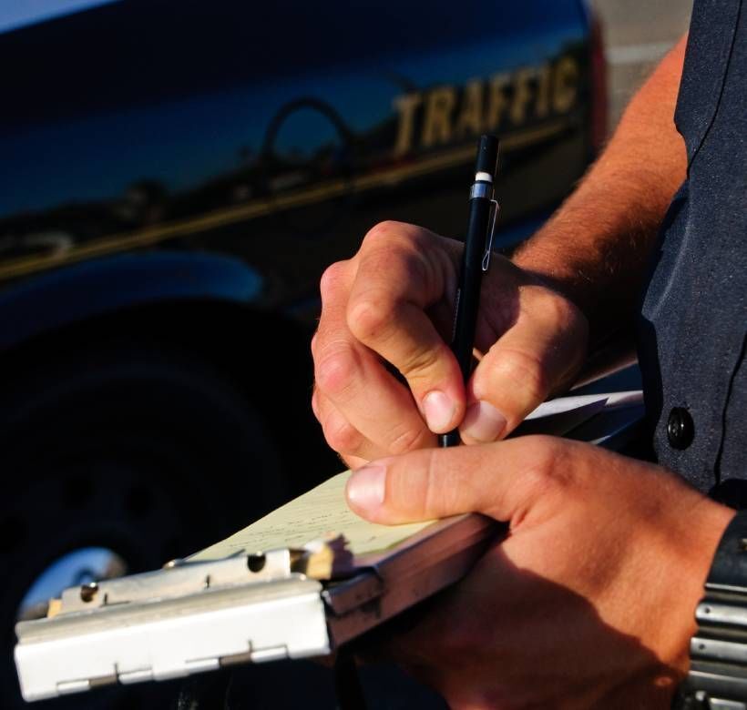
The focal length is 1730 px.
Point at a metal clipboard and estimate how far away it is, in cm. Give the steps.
Location: (256, 603)
Edges: (19, 675), (639, 434)
Span in the image = sqrt((639 - 19)^2 + (675 - 434)^2) = 665 px
Actual span: about 20.5 cm
Depth = focal length * actual span / span in the image = 1730 * 20.5 / 665 = 53.3 cm
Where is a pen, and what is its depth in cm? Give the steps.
Location: (474, 264)
Edges: (449, 444), (490, 136)
Span in the image = sqrt((490 - 449)^2 + (444 - 136)^2) = 311 px
Actual span: about 12.6 cm
Depth = focal length * actual span / span in the image = 1730 * 12.6 / 311 = 70.1 cm
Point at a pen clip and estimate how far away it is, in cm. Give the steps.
Location: (490, 235)
Edges: (485, 270), (496, 200)
Span in the image = sqrt((496 - 485)^2 + (270 - 200)^2) = 71 px
Actual span: about 2.9 cm
Depth = focal length * actual span / span in the image = 1730 * 2.9 / 71 = 70.7 cm
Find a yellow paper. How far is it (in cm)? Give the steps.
Location: (312, 525)
Edges: (190, 558), (431, 522)
Span in the image = sqrt((431 - 190)^2 + (558 - 522)^2) = 244 px
Actual span: about 8.9 cm
Depth = focal length * actual span / span in the image = 1730 * 8.9 / 244 = 63.1 cm
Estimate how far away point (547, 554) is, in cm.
58.6
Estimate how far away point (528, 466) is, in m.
0.588
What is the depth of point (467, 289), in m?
0.690
